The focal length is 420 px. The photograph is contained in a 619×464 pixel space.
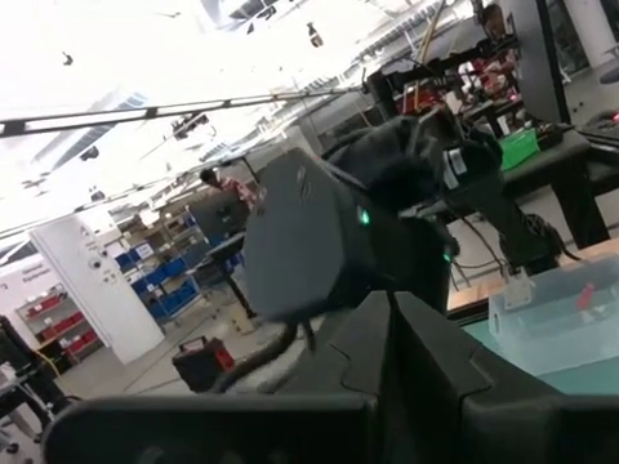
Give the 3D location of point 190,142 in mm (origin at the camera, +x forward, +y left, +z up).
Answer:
(5319, 1447, 1102)

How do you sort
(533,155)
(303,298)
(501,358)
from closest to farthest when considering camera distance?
1. (501,358)
2. (303,298)
3. (533,155)

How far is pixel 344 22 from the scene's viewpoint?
4.837 meters

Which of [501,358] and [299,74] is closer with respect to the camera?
[501,358]

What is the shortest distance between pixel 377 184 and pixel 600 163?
97.0 centimetres

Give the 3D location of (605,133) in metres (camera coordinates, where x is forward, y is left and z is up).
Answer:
(1.026, -0.785, 0.263)

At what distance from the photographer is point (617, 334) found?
1.597 feet

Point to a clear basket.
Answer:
(569,316)

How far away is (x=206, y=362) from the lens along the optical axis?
3.637 metres

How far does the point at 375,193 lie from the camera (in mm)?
258

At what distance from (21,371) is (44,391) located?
0.699 ft

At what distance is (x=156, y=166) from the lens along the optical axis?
17.614 ft

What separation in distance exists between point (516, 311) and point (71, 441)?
75.4 centimetres

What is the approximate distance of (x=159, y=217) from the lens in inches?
215.85

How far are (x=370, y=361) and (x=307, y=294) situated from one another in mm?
108

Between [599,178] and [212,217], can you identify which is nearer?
[599,178]

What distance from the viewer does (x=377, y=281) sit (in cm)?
18.4

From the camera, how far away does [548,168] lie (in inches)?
38.39
